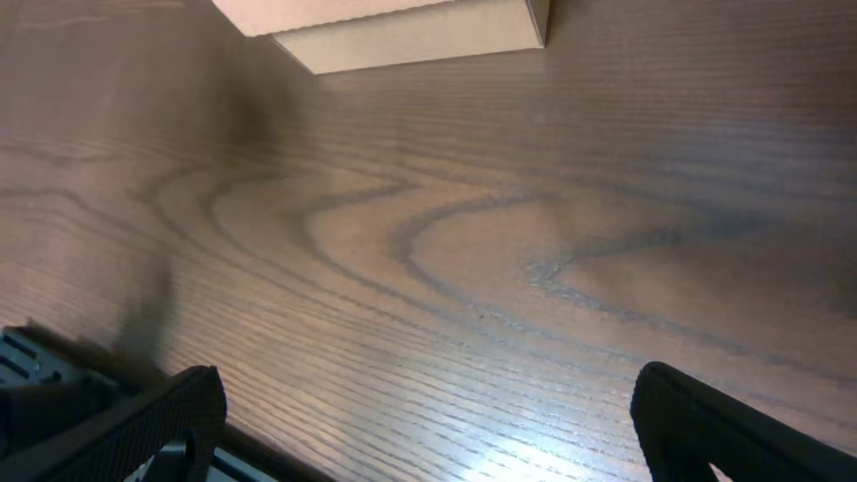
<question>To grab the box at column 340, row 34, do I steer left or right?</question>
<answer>left</answer>
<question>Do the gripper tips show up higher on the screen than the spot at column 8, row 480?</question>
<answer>yes</answer>
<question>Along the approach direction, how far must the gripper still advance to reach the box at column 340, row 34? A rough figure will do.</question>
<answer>10 inches</answer>
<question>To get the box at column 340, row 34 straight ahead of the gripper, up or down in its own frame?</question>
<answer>up</answer>
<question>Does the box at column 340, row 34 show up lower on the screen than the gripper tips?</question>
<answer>no</answer>
